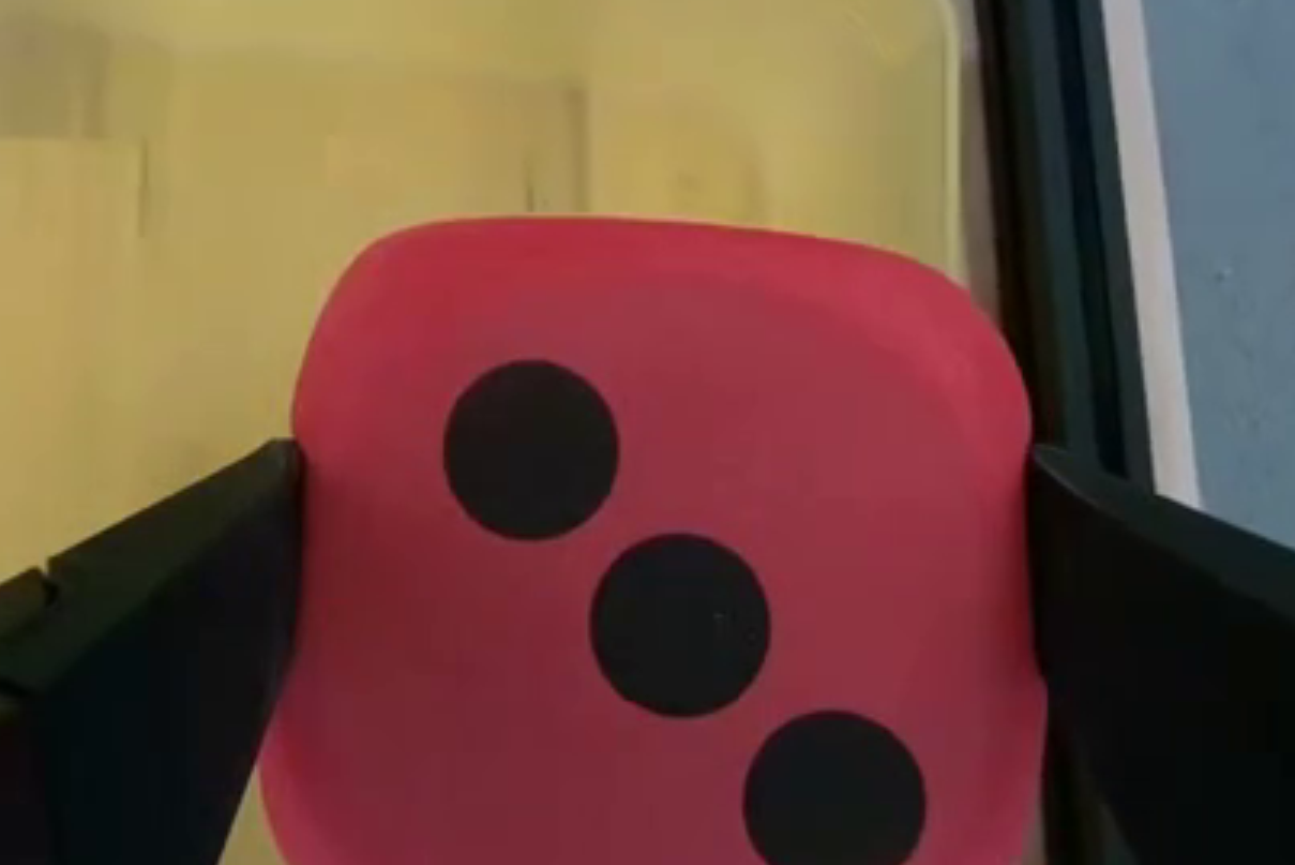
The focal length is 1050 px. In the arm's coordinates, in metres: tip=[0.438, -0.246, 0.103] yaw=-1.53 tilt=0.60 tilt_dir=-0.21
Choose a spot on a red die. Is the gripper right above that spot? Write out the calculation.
Red die: pixel (663, 670)
Where the gripper would land: (665, 482)
Error right in the picture ≈ -0.002 m
Error up in the picture ≈ -0.018 m
Picture right, in the arm's axes = (cos(yaw), sin(yaw)) = (cos(-1.53), sin(-1.53)) = (0.041, -0.999)
Picture up, in the arm's axes = (-sin(yaw), cos(yaw)) = (0.999, 0.041)
Move = error right · picture right + error up · picture up = -0.002 · (0.041, -0.999) + (-0.018) · (0.999, 0.041) = (-0.018, 0.001) m
Target = tip + move = (0.438, -0.246) + (-0.018, 0.001) = (0.420, -0.245) m
Length of the move = √((-0.018)² + 0.001²) = 0.018 m
Lined up (within 0.02 m)? 0.018 < 0.02, so yes
